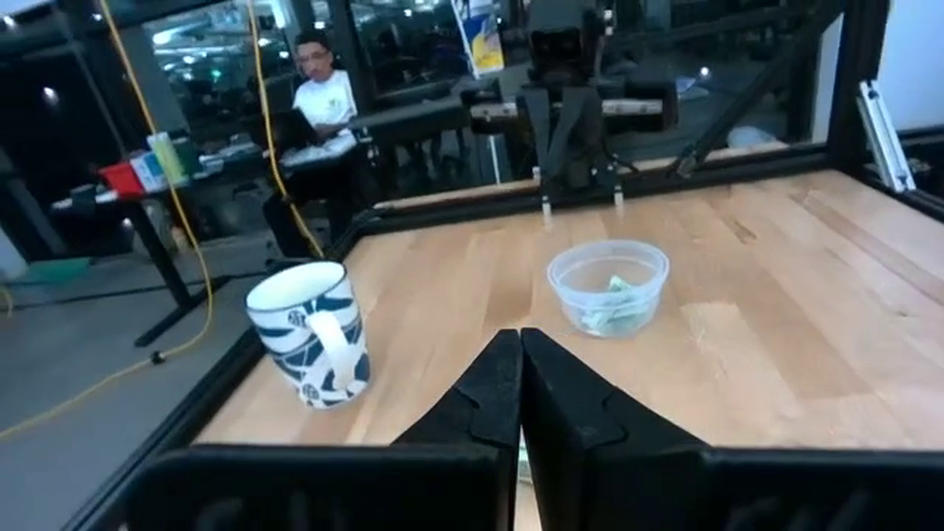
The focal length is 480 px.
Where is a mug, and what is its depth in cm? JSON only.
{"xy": [303, 310], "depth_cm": 35.9}
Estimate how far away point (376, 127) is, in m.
1.085
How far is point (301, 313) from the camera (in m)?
0.359
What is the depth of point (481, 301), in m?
0.519
